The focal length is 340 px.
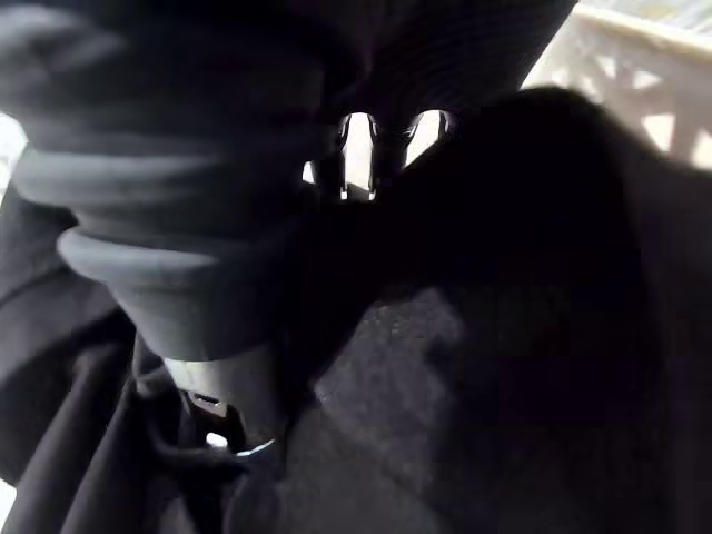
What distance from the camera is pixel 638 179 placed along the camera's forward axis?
8.4 centimetres

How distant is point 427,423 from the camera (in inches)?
2.51

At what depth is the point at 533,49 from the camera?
7.2 cm

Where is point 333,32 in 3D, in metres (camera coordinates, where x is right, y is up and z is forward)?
(-0.002, 0.027, 0.037)

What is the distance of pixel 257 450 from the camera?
74mm

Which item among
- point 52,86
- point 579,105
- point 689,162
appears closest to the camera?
point 52,86

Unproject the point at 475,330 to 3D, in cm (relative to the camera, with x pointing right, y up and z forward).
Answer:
(2.7, -1.1, 7.1)

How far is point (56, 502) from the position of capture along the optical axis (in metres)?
0.074

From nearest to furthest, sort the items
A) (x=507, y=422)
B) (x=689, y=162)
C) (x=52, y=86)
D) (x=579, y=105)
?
(x=52, y=86) → (x=507, y=422) → (x=579, y=105) → (x=689, y=162)

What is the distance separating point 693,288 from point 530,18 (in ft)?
0.220

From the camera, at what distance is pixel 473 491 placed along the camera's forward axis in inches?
2.24

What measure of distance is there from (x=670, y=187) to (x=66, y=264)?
0.162m

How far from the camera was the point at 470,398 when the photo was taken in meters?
0.065

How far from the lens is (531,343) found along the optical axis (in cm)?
6.9

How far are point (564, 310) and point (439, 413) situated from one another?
0.036 metres

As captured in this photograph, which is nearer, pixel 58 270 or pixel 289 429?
pixel 289 429

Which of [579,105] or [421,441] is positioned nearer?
[421,441]

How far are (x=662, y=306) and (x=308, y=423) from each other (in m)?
0.079

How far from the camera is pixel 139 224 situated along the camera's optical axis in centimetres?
4.2

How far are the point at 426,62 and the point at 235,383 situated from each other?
0.073 m

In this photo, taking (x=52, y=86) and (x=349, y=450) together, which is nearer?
(x=52, y=86)

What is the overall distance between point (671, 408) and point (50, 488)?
0.427ft

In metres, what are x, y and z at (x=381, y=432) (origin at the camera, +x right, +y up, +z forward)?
(0.006, -0.030, 0.065)
